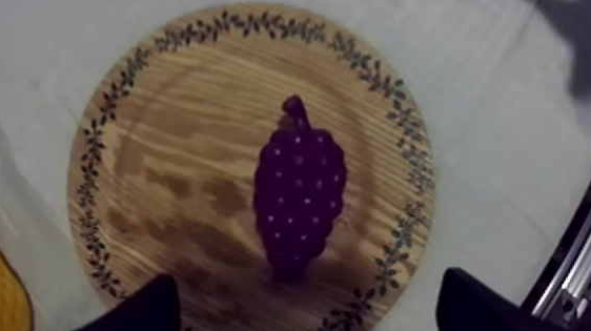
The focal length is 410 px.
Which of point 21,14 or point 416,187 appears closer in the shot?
point 416,187

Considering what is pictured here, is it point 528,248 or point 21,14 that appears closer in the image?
point 528,248

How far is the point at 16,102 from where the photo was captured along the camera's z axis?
408 mm

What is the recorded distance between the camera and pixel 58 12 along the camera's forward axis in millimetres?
420

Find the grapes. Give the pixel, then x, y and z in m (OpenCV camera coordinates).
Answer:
[300, 188], at (0.004, 0.019, 0.334)

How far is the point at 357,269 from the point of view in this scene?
334 millimetres

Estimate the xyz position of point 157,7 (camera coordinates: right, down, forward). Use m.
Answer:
(-0.151, -0.173, 0.403)

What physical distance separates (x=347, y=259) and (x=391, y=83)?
0.157 meters

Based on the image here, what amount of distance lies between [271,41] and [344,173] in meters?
0.140

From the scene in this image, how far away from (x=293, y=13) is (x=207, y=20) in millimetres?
86

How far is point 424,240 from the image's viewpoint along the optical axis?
32.8 cm

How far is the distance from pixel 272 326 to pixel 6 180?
34.9 cm

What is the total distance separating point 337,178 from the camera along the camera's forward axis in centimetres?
33.6

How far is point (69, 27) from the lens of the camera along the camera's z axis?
0.414m

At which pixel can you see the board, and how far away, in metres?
[158, 163], 0.369 metres

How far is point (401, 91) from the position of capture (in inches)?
13.57

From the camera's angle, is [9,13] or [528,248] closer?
[528,248]

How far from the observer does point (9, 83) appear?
413 mm

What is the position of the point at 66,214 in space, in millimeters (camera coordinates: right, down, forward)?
(-243, 51, 380)
